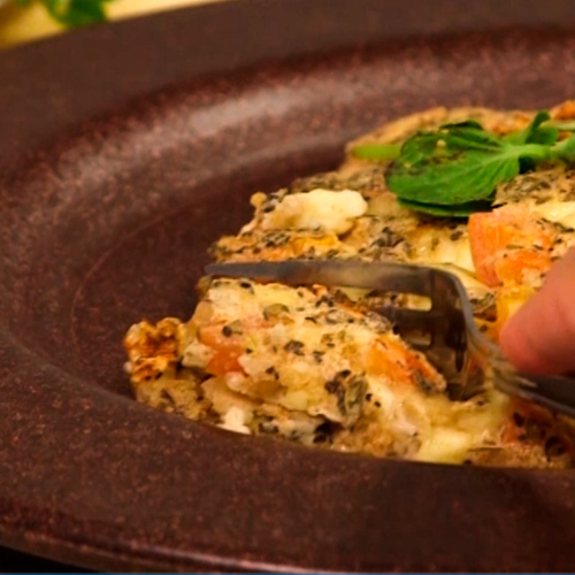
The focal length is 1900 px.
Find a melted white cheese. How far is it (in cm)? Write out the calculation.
Location: (317, 212)
Endpoints: (263, 219), (367, 206)
Size in the image = sqrt((367 - 263)**2 + (219 - 206)**2) = 105 px
True size ~ 2.2 cm
Depth = focal length * true size / size in the image = 1900 * 2.2 / 105 = 39.8 cm
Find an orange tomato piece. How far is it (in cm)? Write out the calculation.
Location: (507, 242)
Endpoints: (472, 247), (552, 240)
Size in the image = sqrt((552 - 472)**2 + (247 - 240)**2) = 80 px
True size ~ 1.6 cm
Depth = focal length * true size / size in the image = 1900 * 1.6 / 80 = 38.0 cm
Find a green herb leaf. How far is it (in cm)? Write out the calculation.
Location: (465, 163)
Endpoints: (389, 182), (554, 138)
Size in the image = sqrt((554 - 389)**2 + (182 - 138)**2) = 171 px
True size ~ 3.6 cm
Depth = focal length * true size / size in the image = 1900 * 3.6 / 171 = 40.0 cm
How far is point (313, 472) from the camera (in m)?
0.33
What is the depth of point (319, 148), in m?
0.48
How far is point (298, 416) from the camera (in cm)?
35.5
